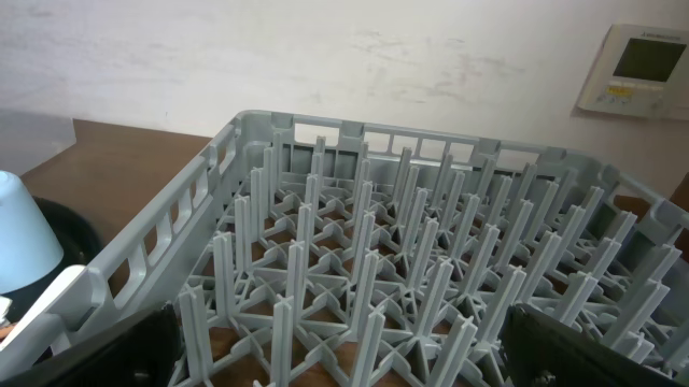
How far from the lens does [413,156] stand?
0.499 meters

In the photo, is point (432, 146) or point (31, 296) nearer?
point (31, 296)

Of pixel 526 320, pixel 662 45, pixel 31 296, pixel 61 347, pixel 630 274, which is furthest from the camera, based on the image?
pixel 662 45

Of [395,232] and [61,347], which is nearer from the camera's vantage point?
[61,347]

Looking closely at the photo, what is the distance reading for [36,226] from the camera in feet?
1.005

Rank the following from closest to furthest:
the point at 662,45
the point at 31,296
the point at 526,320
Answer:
1. the point at 526,320
2. the point at 31,296
3. the point at 662,45

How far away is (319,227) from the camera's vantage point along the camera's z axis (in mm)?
418

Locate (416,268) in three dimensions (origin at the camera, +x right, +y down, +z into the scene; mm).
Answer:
(70, 70, 325)

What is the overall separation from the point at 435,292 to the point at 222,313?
0.566ft

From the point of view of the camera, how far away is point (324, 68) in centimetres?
56.6

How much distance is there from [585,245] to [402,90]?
13.53 inches

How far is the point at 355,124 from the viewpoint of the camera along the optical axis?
1.536 feet

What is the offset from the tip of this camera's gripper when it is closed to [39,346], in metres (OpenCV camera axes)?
(-0.145, 0.039, 0.071)

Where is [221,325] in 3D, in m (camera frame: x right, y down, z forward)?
(-0.099, 0.109, 0.286)

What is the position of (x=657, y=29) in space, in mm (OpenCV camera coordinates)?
(470, -243, 517)

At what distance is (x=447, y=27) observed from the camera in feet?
1.734

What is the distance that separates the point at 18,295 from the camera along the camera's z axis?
0.293 m

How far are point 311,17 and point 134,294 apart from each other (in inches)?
17.99

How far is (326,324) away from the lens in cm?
29.0

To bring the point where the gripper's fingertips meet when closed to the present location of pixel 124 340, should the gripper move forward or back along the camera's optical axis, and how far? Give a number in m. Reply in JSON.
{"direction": "back", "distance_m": 0.024}

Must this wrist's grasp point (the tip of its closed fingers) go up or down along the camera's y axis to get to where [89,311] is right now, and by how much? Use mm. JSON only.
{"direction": "down", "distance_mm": 35}

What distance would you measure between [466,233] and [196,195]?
0.279 metres

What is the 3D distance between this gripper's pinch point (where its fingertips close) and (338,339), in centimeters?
20.5

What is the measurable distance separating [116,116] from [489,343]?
677mm

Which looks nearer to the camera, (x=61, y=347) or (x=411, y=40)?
(x=61, y=347)

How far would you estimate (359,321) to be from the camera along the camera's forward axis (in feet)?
0.928

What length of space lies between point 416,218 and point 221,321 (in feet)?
0.695
